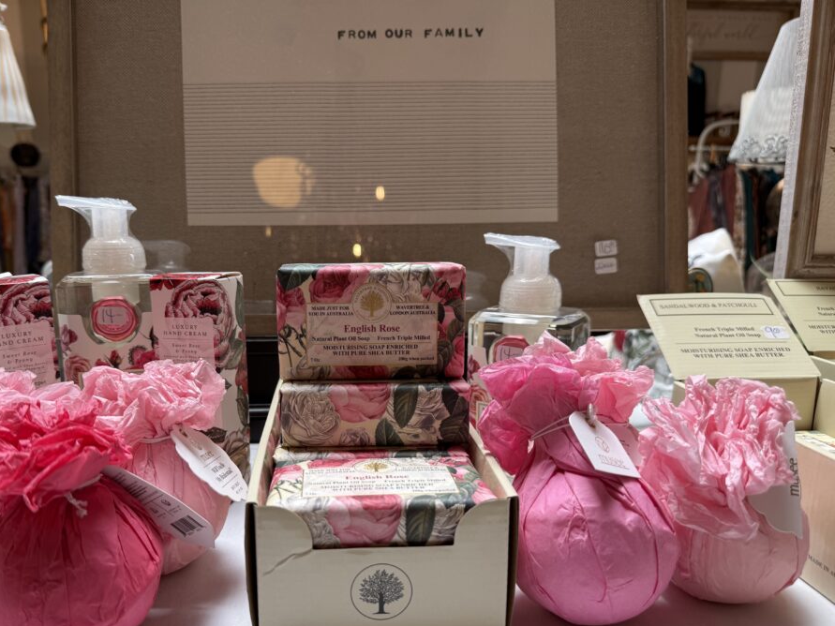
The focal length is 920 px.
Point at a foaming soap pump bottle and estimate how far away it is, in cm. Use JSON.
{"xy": [520, 311], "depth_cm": 58.9}
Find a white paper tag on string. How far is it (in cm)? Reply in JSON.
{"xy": [783, 494], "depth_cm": 45.3}
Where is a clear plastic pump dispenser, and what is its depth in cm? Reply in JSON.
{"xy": [106, 292], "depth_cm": 57.6}
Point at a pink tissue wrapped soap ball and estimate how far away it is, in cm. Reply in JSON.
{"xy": [562, 489], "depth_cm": 45.2}
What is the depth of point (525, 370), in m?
0.46
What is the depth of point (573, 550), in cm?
43.5
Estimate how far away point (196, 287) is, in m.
0.57
